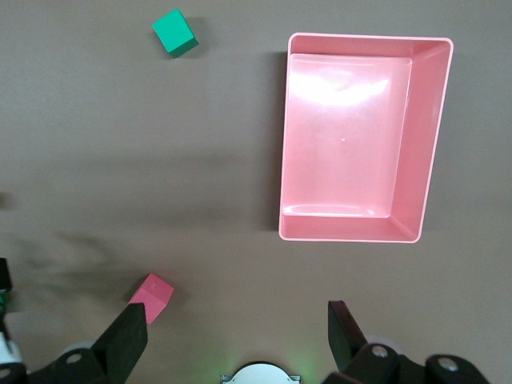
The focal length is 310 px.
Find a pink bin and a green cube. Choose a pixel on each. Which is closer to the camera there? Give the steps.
Pink bin: pixel (365, 95), depth ~ 55.8 cm
Green cube: pixel (174, 34), depth ~ 48.5 cm
Depths: 48.5 < 55.8
Answer: green cube
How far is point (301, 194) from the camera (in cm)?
60.8
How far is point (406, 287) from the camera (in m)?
0.660
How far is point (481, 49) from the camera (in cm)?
53.5
